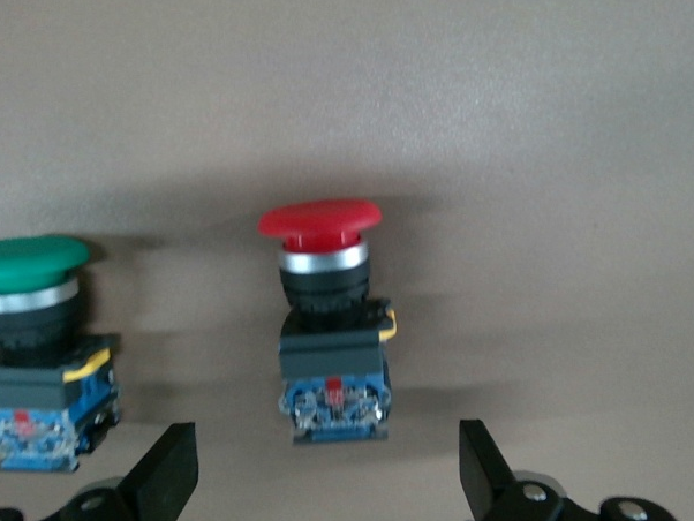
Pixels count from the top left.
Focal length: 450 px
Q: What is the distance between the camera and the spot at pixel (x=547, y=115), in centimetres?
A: 15.3 centimetres
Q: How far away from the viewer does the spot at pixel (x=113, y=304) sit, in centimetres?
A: 17.3 centimetres
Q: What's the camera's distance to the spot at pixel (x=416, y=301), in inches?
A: 6.7 inches
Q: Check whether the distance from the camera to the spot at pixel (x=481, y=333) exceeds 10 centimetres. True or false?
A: true
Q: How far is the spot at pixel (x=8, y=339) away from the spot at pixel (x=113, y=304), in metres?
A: 0.034 metres
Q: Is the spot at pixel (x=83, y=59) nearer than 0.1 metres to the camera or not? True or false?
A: false
